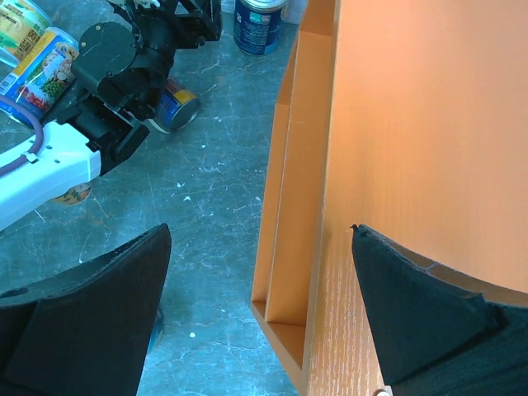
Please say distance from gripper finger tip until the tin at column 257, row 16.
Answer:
44.1 centimeters in a straight line.
